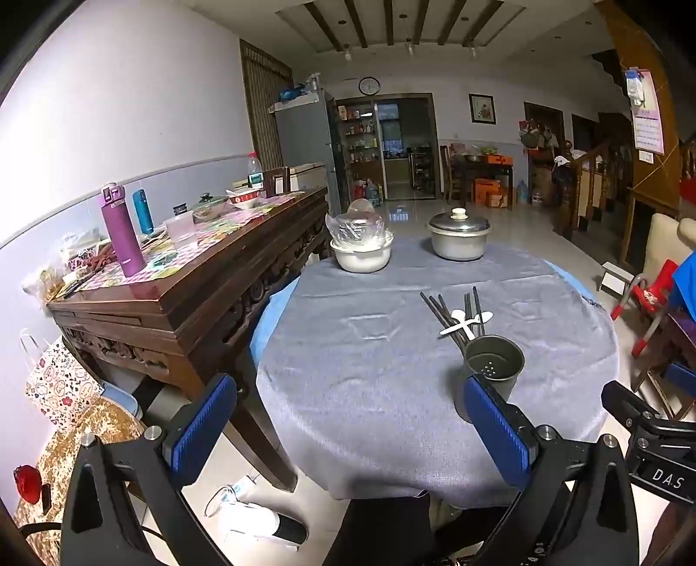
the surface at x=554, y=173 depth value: 2.17 m
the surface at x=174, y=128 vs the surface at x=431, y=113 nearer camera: The surface at x=174, y=128
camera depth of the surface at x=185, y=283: 0.38 m
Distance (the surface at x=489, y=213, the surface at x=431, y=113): 2.05 m
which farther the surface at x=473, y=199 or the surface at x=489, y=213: The surface at x=473, y=199
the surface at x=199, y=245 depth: 0.53 m
